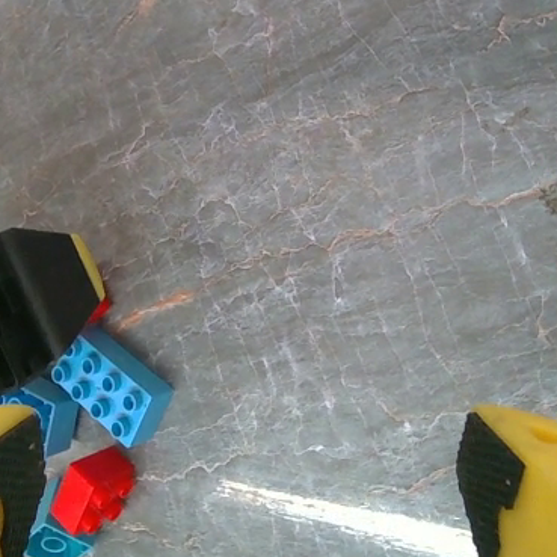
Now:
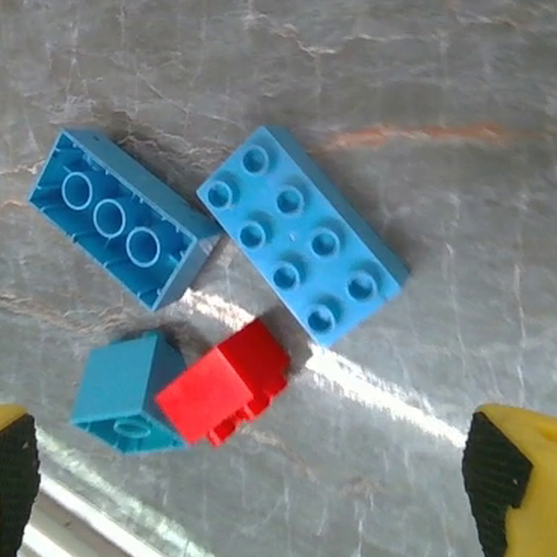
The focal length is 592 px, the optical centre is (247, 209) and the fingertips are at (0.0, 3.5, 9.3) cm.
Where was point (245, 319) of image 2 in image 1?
[102, 448]
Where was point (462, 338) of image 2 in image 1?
[208, 418]
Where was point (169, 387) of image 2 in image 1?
[55, 502]
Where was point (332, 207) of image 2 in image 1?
[111, 362]
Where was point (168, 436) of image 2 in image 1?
[77, 545]
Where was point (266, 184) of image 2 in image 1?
[79, 360]
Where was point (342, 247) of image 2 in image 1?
[118, 383]
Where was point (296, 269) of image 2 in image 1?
[101, 404]
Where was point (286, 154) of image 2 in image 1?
[85, 341]
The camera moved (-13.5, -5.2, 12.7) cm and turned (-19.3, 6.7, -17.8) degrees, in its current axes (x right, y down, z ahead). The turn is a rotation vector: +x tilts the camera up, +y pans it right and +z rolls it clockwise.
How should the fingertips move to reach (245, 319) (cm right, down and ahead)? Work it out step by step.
Match in image 1: (102, 448)
Lens distortion: small
Corrected for the turn = (102, 448) rotated by (19.3, -6.7, 17.8) degrees = (3, 181)
Shift in x = 3 − 245 = -242 px
Pixels from centre = 3 − 247 = -244 px
Depth = (focal length × move right − pixels from centre × move ahead) ÷ shift = (592 × (-13.5) − (-244) × 12.7) ÷ (-242) = (-7992 − (-3098.8)) ÷ (-242) = -4893.2 ÷ (-242) = 20.2 cm
Right of the camera = (x − centre x) × depth ÷ focal length = (245 − 247) × 20.2 ÷ 592 = -0.1 cm
Down from the camera = (y − centre y) × depth ÷ focal length = (319 − 209) × 20.2 ÷ 592 = 3.8 cm
From the fingertips = (right, down, depth) − fingertips = (-0.1, 3.8, 20.2) − (0.0, 3.5, 9.3) = (-0.1, 0.3, 10.9) cm
Would closing now pinch that exact spot? no
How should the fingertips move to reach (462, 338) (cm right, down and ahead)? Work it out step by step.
Match in image 1: (208, 418)
Lens distortion: small
Corrected for the turn = (208, 418) rotated by (19.3, -6.7, 17.8) degrees = (112, 184)
Shift in x = 112 − 462 = -350 px
Pixels from centre = 112 − 247 = -135 px
Depth = (focal length × move right − pixels from centre × move ahead) ÷ shift = (592 × (-13.5) − (-135) × 12.7) ÷ (-350) = (-7992 − (-1714.5)) ÷ (-350) = -6277.5 ÷ (-350) = 17.9 cm
Right of the camera = (x − centre x) × depth ÷ focal length = (462 − 247) × 17.9 ÷ 592 = 6.5 cm
Down from the camera = (y − centre y) × depth ÷ focal length = (338 − 209) × 17.9 ÷ 592 = 3.9 cm
From the fingertips = (right, down, depth) − fingertips = (6.5, 3.9, 17.9) − (0.0, 3.5, 9.3) = (6.5, 0.4, 8.6) cm
Would closing now pinch that exact spot? no
